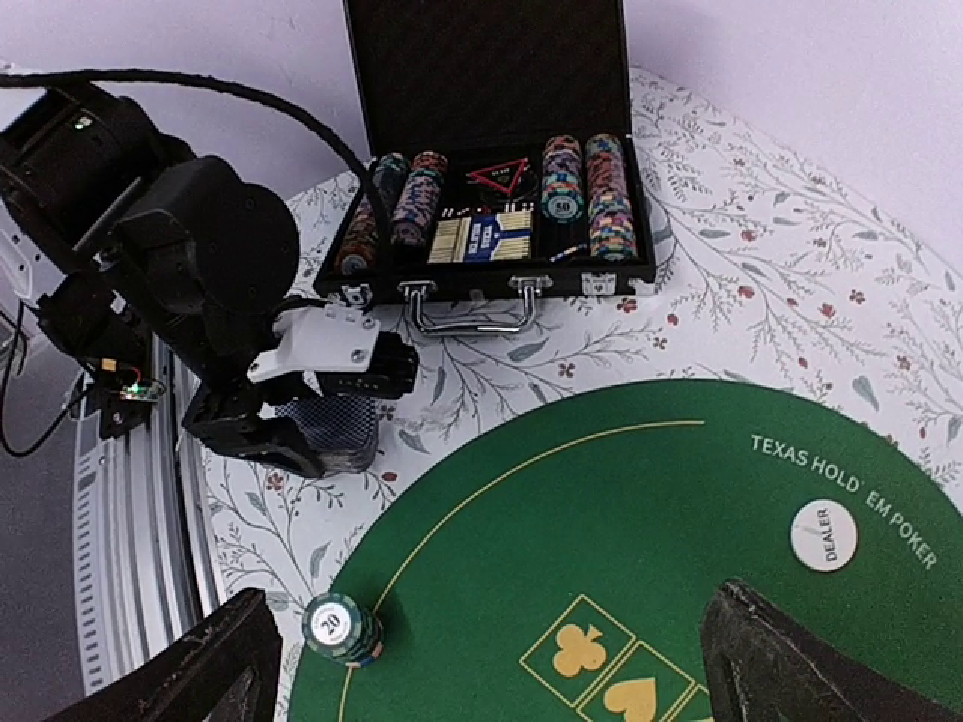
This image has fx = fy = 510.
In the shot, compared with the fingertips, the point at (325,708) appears lower.
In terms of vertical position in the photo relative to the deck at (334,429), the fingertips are further down.
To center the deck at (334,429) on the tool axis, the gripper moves 102 millimetres to the left and 100 millimetres down.
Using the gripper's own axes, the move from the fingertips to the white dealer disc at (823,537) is 213 millimetres to the right, 126 millimetres down and 124 millimetres forward.
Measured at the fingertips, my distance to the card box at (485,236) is 384 millimetres.
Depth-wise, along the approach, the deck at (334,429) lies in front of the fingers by 222 millimetres.
